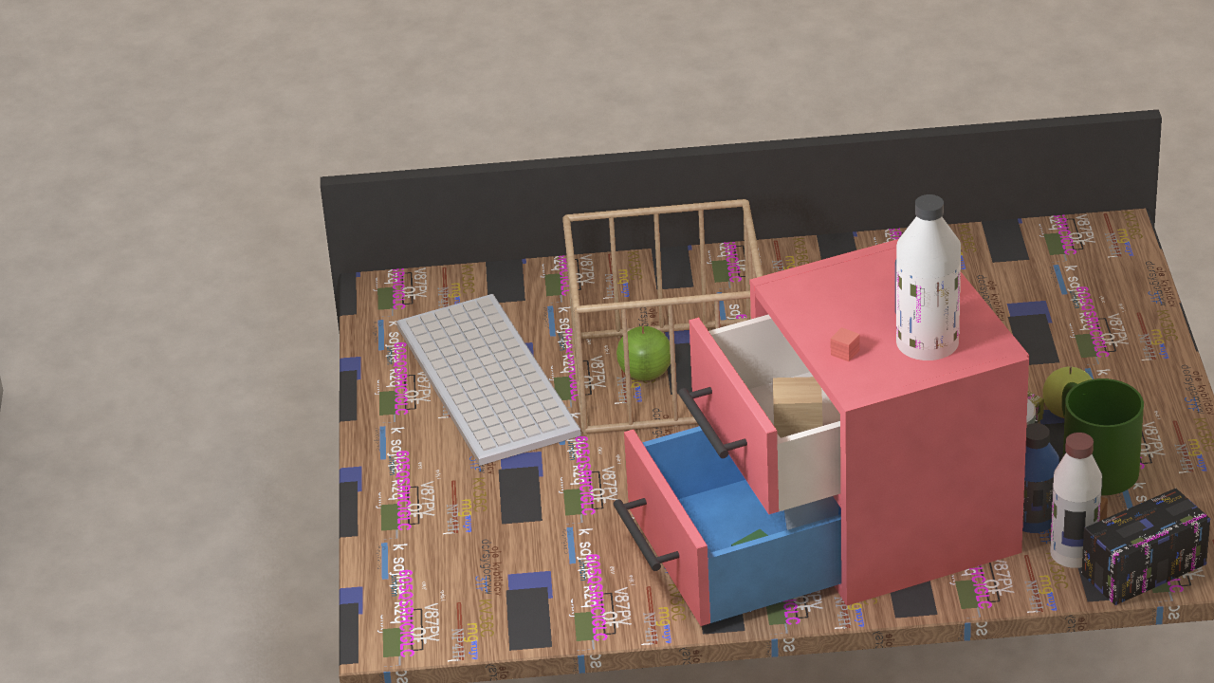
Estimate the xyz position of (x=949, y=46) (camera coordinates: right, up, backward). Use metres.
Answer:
(0.606, 0.520, -5.569)

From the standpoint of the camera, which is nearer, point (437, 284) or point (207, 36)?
point (437, 284)

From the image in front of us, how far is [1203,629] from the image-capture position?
4.356m

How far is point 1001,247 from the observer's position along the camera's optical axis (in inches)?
159.27

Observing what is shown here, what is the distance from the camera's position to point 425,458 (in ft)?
12.359

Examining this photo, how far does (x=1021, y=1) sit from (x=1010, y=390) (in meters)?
2.367

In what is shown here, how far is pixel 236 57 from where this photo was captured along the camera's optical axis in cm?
566.4

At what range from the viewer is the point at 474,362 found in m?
3.883

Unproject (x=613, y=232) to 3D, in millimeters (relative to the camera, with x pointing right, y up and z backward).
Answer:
(8, 132, -3838)

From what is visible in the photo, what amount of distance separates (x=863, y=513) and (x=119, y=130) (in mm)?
2401

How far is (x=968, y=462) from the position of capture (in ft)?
11.369

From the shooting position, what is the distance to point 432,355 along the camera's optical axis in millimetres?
3899

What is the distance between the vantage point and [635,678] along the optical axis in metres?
4.336

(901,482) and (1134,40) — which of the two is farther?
(1134,40)

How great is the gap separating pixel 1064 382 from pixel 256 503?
1.434 metres

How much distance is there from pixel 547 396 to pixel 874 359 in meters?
0.542

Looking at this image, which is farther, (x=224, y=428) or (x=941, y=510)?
(x=224, y=428)
